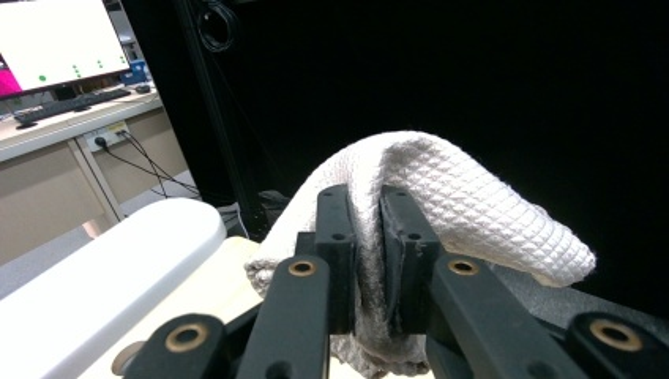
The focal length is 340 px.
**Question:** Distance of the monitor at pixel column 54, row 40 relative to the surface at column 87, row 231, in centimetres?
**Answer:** 101 cm

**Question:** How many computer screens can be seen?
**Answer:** There is one computer screen.

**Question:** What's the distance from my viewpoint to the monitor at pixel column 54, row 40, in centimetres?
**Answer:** 149 cm

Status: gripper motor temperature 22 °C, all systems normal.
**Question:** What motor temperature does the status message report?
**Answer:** 22 °C

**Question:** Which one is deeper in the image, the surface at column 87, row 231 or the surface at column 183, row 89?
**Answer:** the surface at column 87, row 231

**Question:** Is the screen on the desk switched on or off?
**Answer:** The screen is switched on.

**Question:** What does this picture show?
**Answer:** A black two-fingered gripper holds a pale textured cloth above a light surface, with a desk and a lit screen in the background on the left.

